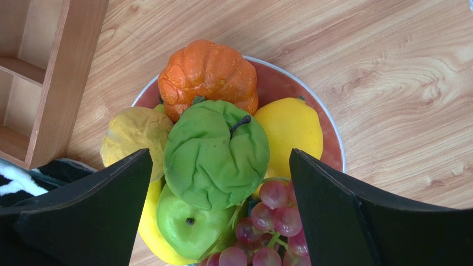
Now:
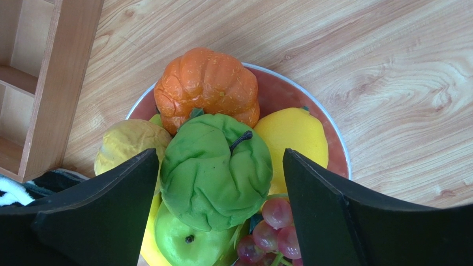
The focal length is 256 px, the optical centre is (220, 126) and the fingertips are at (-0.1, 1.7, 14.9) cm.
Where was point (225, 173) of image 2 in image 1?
[225, 151]
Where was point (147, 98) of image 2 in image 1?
[150, 89]
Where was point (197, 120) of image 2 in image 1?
[199, 105]
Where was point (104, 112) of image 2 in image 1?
[108, 104]
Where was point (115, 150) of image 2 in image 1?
[122, 133]
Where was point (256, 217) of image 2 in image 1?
[253, 200]
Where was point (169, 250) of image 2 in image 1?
[170, 233]
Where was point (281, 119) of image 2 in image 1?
[278, 108]
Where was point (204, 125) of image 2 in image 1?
[205, 109]
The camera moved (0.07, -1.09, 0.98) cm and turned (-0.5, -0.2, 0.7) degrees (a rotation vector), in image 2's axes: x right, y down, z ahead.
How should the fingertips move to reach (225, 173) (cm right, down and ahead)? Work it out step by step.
Same point in image 1: (225, 151)
Lens distortion: small
Without the rotation = (225, 151) rotated by (0.5, 0.2, -0.7) degrees = (226, 149)
Parallax in y = 149 − 173 = -24 px
Pixels from centre = 149 − 126 = 23 px
Depth = (focal length × move down − pixels from centre × move ahead) ÷ parallax = (256 × (-1.09) − 23 × 0.98) ÷ (-24) = (-279.04 − 22.54) ÷ (-24) = -301.58 ÷ (-24) = 12.6 cm
Right of the camera = (x − centre x) × depth ÷ focal length = (225 − 220) × 12.6 ÷ 256 = 0.2 cm
Down from the camera = (y − centre y) × depth ÷ focal length = (173 − 126) × 12.6 ÷ 256 = 2.3 cm
From the fingertips = (right, down, depth) − fingertips = (0.2, 2.3, 12.6) − (-0.1, 1.7, 14.9) = (0.3, 0.6, -2.3) cm
Would closing now pinch that exact spot? maybe
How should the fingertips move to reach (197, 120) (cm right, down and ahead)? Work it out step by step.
Same point in image 1: (199, 105)
Lens distortion: small
Without the rotation = (199, 105) rotated by (0.5, 0.2, -0.7) degrees = (200, 103)
Parallax in y = 103 − 120 = -17 px
Pixels from centre = 103 − 126 = -23 px
Depth = (focal length × move down − pixels from centre × move ahead) ÷ parallax = (256 × (-1.09) − (-23) × 0.98) ÷ (-17) = (-279.04 − (-22.54)) ÷ (-17) = -256.5 ÷ (-17) = 15.1 cm
Right of the camera = (x − centre x) × depth ÷ focal length = (197 − 220) × 15.1 ÷ 256 = -1.4 cm
Down from the camera = (y − centre y) × depth ÷ focal length = (120 − 126) × 15.1 ÷ 256 = -0.4 cm
From the fingertips = (right, down, depth) − fingertips = (-1.4, -0.4, 15.1) − (-0.1, 1.7, 14.9) = (-1.3, -2.1, 0.2) cm
Would closing now pinch that exact spot? no
